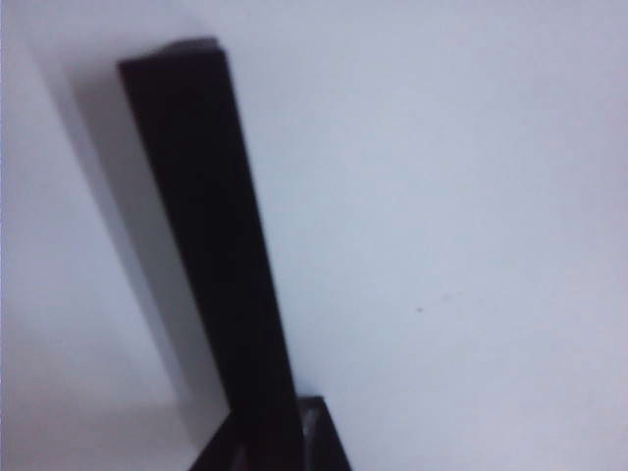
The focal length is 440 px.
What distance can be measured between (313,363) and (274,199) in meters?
0.04

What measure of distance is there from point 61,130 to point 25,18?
18mm

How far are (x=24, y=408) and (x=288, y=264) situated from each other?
0.254 feet

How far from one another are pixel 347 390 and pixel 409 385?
0.02 metres

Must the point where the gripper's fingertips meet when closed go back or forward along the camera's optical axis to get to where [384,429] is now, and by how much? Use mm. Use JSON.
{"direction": "forward", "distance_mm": 25}

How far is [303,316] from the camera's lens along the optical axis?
0.10 metres

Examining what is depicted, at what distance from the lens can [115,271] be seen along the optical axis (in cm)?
9.3

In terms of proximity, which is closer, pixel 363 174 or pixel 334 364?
pixel 363 174

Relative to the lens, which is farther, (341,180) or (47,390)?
(47,390)

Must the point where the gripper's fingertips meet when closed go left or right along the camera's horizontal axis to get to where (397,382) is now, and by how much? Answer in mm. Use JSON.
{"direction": "right", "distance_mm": 28}

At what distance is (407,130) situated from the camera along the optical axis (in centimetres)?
8.1

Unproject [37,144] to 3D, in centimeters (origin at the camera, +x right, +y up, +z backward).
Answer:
(-5.0, 1.6, -7.9)

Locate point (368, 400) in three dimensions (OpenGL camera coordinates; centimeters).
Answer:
(1.2, -4.2, -11.4)

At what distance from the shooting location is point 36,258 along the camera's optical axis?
9.0cm

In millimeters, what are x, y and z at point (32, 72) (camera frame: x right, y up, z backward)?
(-47, 27, -73)

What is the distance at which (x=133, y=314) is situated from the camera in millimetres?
99

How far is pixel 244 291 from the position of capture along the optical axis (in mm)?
87

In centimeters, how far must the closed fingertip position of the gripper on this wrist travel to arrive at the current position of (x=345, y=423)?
3.0

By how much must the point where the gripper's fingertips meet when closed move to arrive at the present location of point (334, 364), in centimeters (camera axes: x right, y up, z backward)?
(1.2, 0.7, -1.3)

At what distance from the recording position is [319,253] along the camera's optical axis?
9.2cm

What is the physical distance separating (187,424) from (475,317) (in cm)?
7.8

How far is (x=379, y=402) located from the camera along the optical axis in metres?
0.12

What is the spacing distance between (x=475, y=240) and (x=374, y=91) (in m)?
0.04

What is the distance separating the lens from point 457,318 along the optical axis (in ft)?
0.34

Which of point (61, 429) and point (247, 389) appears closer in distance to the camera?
point (247, 389)
